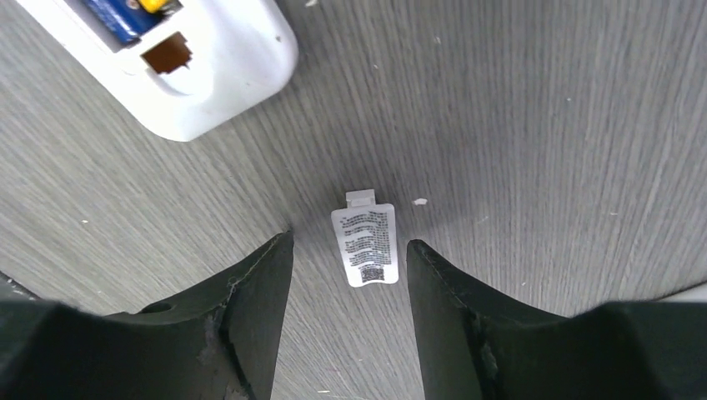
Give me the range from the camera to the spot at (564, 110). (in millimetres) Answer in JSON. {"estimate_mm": 119}
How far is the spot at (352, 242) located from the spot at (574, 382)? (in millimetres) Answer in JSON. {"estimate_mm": 109}
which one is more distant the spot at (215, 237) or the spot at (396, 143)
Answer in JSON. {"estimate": "spot at (215, 237)"}
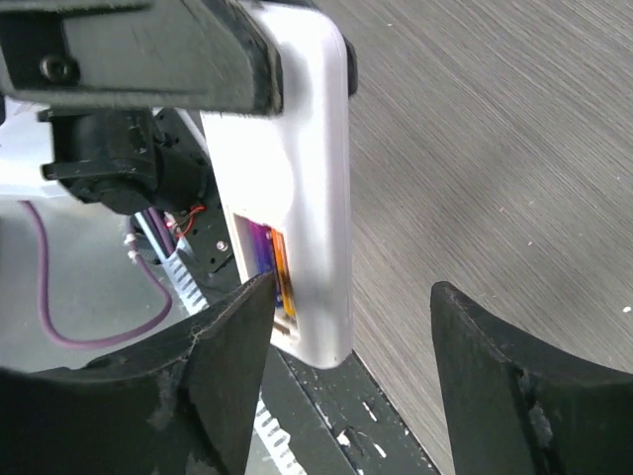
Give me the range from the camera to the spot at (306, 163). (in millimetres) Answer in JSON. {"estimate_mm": 112}
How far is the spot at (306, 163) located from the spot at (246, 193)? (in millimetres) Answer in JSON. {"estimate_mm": 28}
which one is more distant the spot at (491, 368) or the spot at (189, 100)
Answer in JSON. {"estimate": "spot at (189, 100)"}
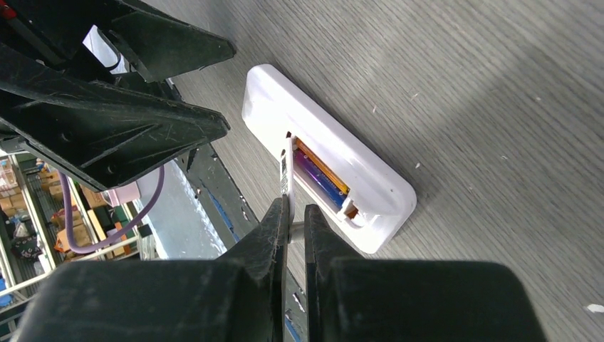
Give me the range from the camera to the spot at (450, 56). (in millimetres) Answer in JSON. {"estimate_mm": 120}
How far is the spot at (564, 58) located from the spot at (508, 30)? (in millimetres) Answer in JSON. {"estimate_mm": 19}
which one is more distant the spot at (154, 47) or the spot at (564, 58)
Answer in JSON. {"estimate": "spot at (154, 47)"}
